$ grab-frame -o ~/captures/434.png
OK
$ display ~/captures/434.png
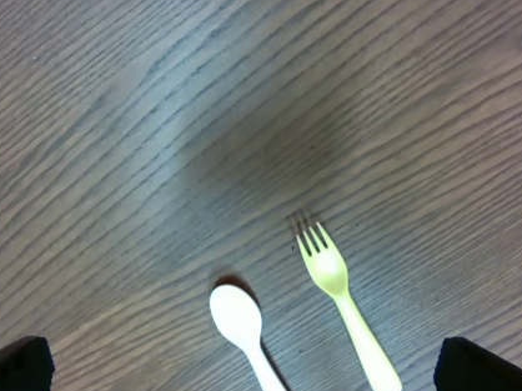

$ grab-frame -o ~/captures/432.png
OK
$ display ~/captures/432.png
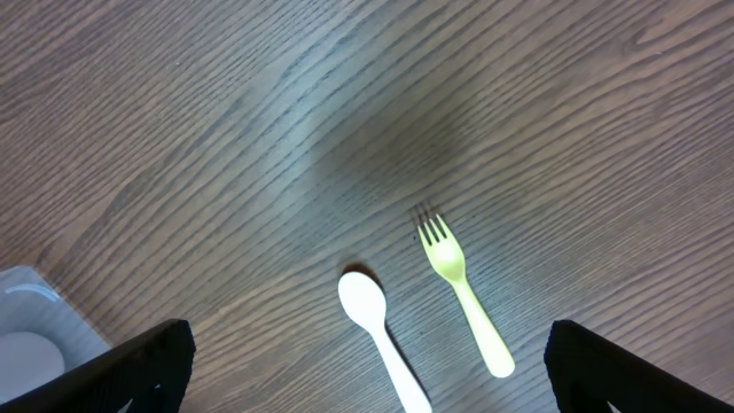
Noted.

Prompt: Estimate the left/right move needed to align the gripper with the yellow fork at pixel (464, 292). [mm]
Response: 78 to the right

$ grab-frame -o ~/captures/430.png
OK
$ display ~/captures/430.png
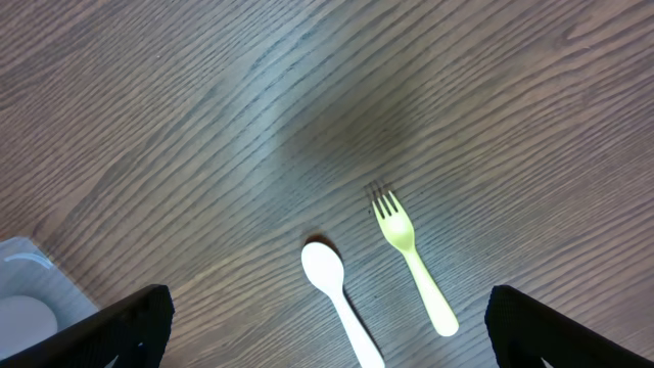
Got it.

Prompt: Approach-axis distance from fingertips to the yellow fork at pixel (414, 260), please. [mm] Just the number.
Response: 165

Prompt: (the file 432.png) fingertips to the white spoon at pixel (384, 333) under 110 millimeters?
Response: nope

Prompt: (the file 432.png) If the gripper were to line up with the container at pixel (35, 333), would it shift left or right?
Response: left

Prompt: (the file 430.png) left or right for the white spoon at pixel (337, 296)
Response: right

